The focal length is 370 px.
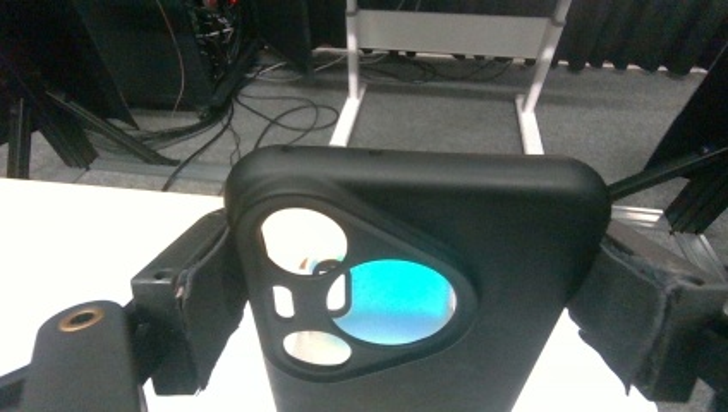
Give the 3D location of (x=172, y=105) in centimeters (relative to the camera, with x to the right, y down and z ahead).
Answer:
(-76.2, -40.2, 148.6)

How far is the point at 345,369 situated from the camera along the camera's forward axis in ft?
0.308

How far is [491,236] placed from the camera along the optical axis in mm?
74

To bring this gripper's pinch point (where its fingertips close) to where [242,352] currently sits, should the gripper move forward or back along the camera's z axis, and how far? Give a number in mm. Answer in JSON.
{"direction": "forward", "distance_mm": 172}

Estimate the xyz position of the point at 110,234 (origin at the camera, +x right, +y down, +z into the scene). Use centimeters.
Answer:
(-26.6, 3.0, 39.1)

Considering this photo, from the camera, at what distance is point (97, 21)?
1.202 m

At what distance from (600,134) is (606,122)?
10.5cm

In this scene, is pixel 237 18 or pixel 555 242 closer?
pixel 555 242

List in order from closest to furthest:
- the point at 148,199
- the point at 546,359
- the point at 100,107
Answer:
the point at 546,359, the point at 148,199, the point at 100,107

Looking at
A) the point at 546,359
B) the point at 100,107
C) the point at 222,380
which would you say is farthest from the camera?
the point at 100,107

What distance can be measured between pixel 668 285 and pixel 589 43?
2134 millimetres

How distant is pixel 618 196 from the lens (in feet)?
3.569

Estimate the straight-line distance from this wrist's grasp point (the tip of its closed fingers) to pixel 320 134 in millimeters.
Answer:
1473

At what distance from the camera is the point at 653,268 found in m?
0.067

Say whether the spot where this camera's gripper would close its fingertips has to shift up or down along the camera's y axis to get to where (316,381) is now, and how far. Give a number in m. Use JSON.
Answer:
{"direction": "down", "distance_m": 0.038}

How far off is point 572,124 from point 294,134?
3.857 feet

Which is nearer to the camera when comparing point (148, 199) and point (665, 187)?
point (148, 199)

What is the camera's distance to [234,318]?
0.085 metres

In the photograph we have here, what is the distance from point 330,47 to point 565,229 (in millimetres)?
2128

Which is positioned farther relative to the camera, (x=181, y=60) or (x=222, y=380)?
(x=181, y=60)

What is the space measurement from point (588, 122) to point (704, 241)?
2.124 ft

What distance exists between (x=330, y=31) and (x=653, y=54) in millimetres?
1578

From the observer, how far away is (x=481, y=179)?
70 mm

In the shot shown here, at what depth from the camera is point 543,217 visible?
0.236ft

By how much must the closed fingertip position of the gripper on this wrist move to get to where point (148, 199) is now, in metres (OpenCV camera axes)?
(-0.255, -0.015, 0.314)

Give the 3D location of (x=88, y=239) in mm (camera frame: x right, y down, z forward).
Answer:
(-286, 35, 386)

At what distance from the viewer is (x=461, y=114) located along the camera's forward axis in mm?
1639
